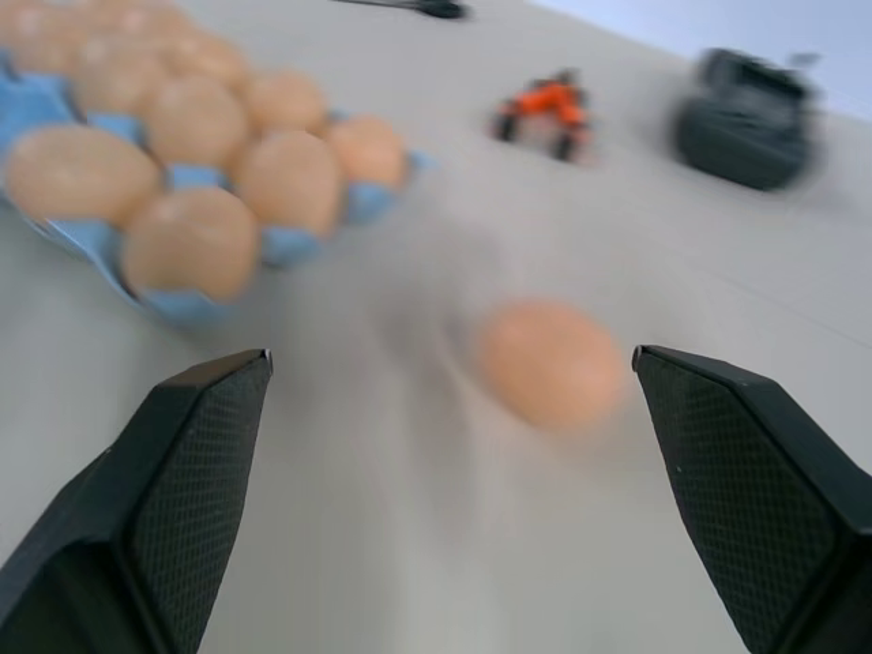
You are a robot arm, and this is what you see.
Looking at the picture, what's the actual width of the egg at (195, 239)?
0.042 meters.
